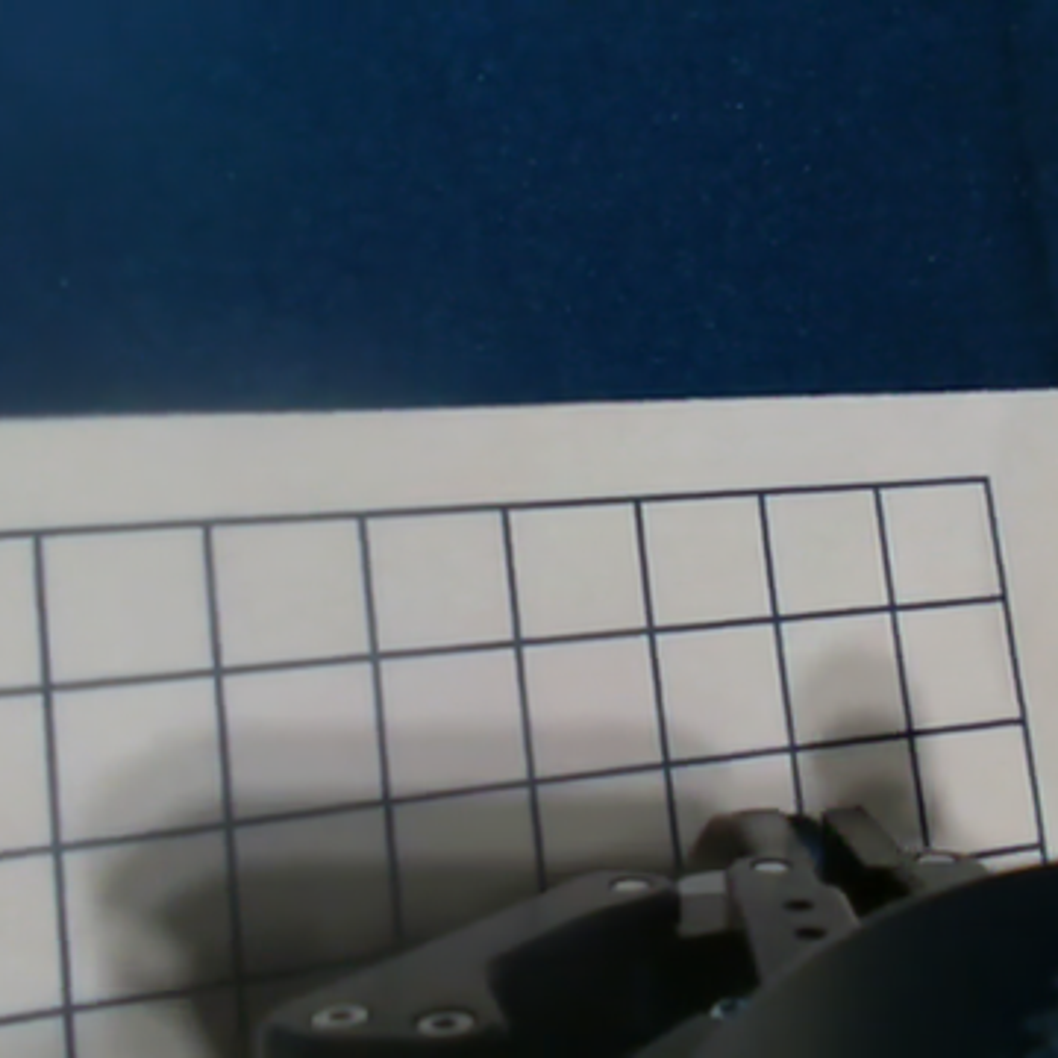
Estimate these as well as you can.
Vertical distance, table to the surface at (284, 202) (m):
0.000
